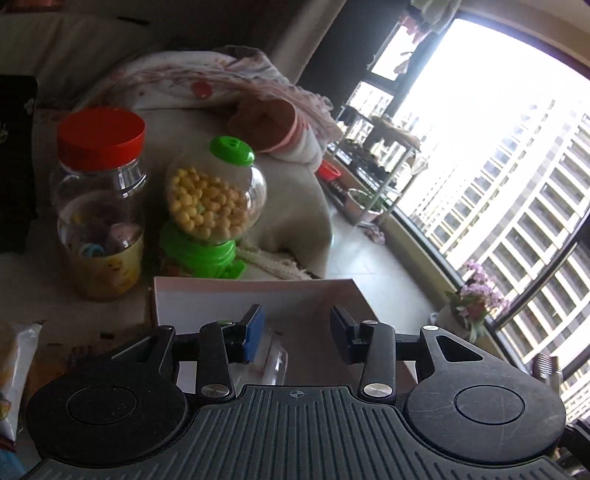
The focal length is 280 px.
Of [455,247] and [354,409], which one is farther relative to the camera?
[455,247]

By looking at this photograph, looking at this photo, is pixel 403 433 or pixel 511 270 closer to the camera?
pixel 403 433

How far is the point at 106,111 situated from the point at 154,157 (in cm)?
6.0

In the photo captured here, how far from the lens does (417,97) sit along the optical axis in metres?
2.18

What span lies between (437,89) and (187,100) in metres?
2.60

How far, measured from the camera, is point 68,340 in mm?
150

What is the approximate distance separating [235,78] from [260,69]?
0.448ft

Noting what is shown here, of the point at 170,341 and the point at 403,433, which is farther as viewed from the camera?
the point at 170,341

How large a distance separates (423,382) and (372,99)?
9.896 ft

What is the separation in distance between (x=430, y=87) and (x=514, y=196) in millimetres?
1252

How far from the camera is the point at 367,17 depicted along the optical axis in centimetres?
66.0

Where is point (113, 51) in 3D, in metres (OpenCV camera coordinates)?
(-0.495, -0.521, 0.486)

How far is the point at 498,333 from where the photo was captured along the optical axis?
4.792 ft

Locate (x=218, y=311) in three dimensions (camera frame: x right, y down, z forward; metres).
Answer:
(-0.062, 0.054, 0.210)

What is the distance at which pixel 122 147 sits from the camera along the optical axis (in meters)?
0.13

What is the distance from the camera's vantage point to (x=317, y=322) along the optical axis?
29.8 cm

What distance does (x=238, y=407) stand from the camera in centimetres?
5.5

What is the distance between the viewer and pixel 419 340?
91 mm

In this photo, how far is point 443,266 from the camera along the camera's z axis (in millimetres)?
1855

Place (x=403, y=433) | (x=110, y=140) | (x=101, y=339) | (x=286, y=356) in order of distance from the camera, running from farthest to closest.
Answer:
(x=286, y=356) > (x=101, y=339) > (x=110, y=140) > (x=403, y=433)

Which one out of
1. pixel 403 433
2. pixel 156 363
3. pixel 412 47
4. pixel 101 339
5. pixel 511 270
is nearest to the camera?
pixel 403 433

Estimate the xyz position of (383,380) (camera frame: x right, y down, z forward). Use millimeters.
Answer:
(24, 37, 66)

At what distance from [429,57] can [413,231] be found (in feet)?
5.52
